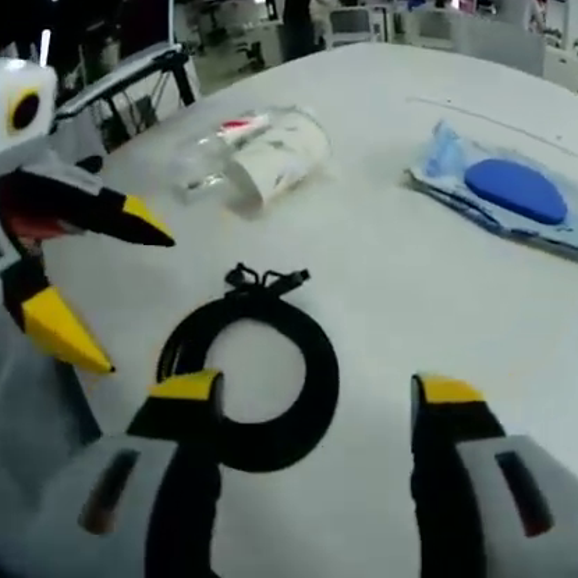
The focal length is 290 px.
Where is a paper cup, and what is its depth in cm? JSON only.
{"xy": [276, 160], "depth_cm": 23.6}
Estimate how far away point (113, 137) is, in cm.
139.5
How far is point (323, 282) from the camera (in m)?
0.203
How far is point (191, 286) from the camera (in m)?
0.214
